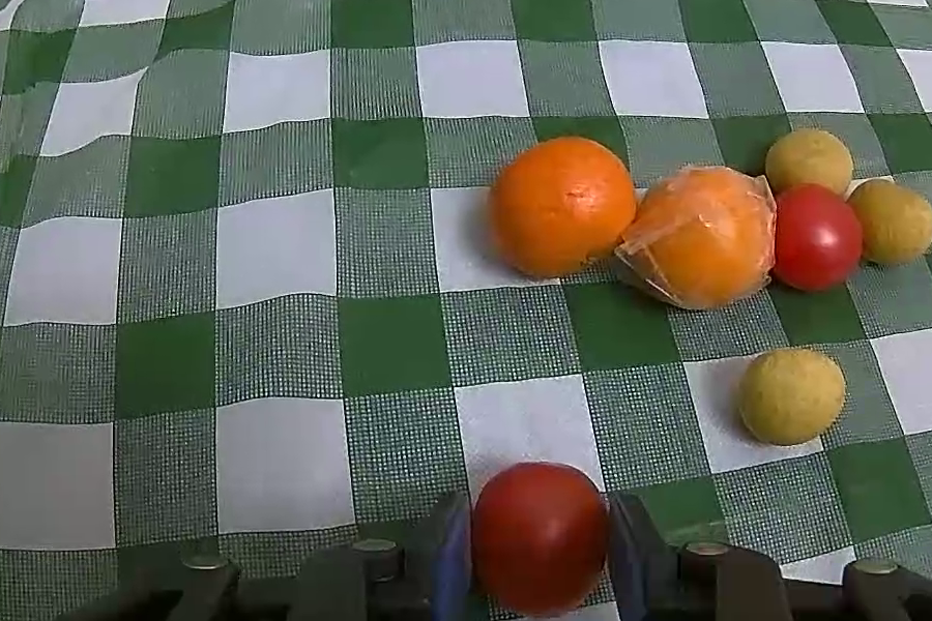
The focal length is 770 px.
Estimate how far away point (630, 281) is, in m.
0.208
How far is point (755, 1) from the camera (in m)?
0.268
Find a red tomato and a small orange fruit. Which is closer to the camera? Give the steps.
Red tomato: at (541, 515), depth ≈ 14.3 cm
Small orange fruit: at (563, 198), depth ≈ 18.6 cm
Depths: 14.3 < 18.6
Closer to the camera: red tomato
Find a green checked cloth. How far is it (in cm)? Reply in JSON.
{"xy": [126, 268], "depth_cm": 18.5}
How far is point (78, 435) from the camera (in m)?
0.163
